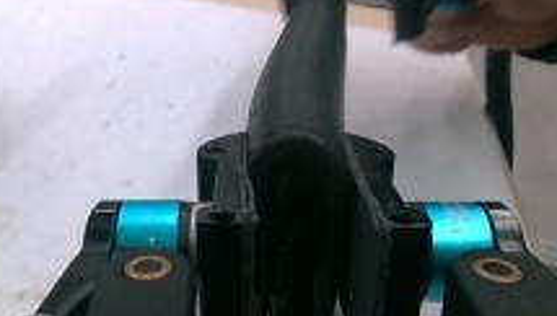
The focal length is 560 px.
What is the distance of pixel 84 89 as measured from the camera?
33.8cm

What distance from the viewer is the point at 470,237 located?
0.277ft

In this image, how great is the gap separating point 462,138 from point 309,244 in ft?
0.90

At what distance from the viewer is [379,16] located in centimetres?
50.9

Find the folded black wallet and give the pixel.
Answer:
(301,84)

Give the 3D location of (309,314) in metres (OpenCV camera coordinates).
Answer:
(0.005, 0.026, 0.091)

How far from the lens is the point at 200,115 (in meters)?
0.33

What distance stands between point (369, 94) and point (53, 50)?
215 mm

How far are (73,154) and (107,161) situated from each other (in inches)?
0.73

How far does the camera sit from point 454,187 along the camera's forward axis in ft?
0.99

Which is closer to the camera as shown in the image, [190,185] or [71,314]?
[71,314]

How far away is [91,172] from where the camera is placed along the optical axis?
0.888 feet

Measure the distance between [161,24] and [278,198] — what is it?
0.37 metres

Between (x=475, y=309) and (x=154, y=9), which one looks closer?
(x=475, y=309)

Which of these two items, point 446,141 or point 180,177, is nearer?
point 180,177

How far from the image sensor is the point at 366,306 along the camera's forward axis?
0.08 metres

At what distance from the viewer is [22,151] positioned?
27.6 cm

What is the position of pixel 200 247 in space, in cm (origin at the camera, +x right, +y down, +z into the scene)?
(-1.1, 1.3, 8.1)
